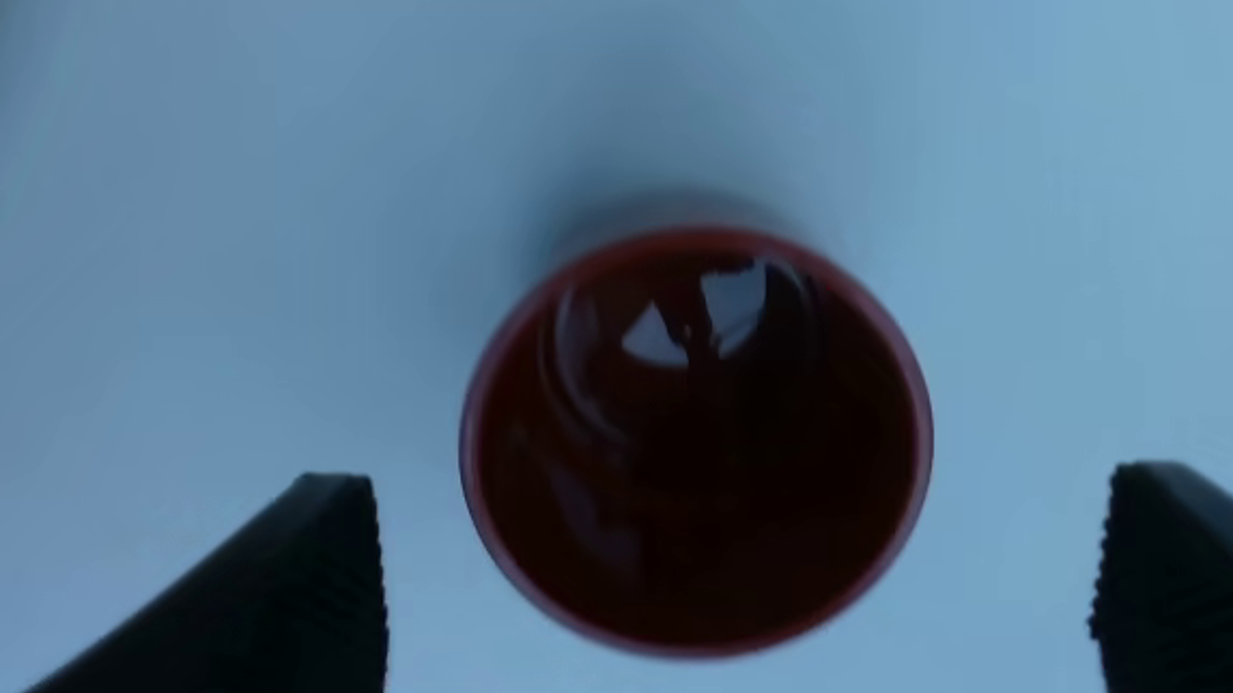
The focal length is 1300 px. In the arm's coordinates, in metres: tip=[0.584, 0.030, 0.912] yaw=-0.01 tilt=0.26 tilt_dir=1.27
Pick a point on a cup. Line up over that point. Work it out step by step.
Cup: pixel (696, 435)
Where the gripper would land: (652, 205)
Error right in the picture ~ 0.009 m
Error up in the picture ~ -0.052 m
Picture right, in the arm's axes = (cos(yaw), sin(yaw)) = (cos(-0.01), sin(-0.01)) = (1.000, -0.010)
Picture up, in the arm's axes = (-sin(yaw), cos(yaw)) = (0.010, 1.000)
Move = error right * picture right + error up * picture up = 0.009 * (1.000, -0.010) + (-0.052) * (0.010, 1.000) = (0.008, -0.052) m
Goal = tip + move = (0.584, 0.030) + (0.008, -0.052) = (0.592, -0.022) m
Distance to move = sqrt(0.008**2 + (-0.052)**2) = 0.053 m
Lined up before moving (within 0.02 m)? 0.053 >= 0.02, so no
